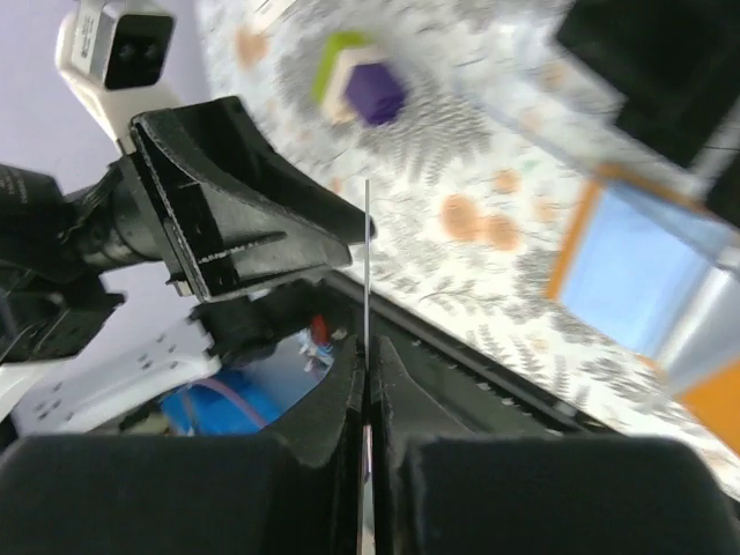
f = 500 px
the purple toy brick width (real) (centimeters) = 5.0
depth reading for the purple toy brick (centimeters) = 39.2
